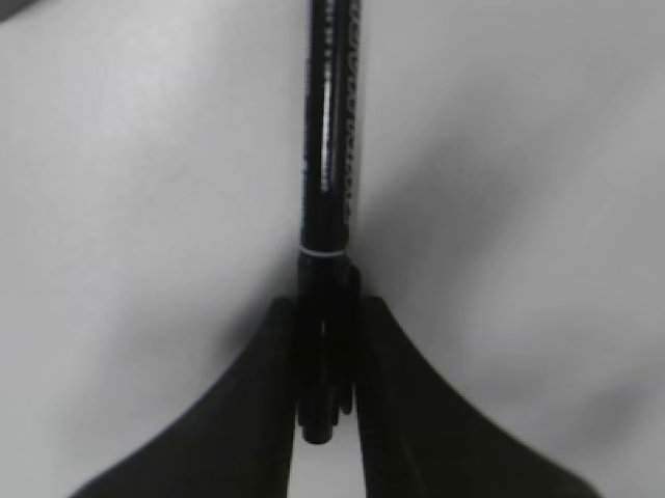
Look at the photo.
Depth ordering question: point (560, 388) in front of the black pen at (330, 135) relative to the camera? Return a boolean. false
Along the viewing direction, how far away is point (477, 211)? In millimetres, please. 101 millimetres
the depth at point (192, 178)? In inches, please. 3.8 inches
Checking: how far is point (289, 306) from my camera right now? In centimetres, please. 11.0 centimetres
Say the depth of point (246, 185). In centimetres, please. 9.8 centimetres
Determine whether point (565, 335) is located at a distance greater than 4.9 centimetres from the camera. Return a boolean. true
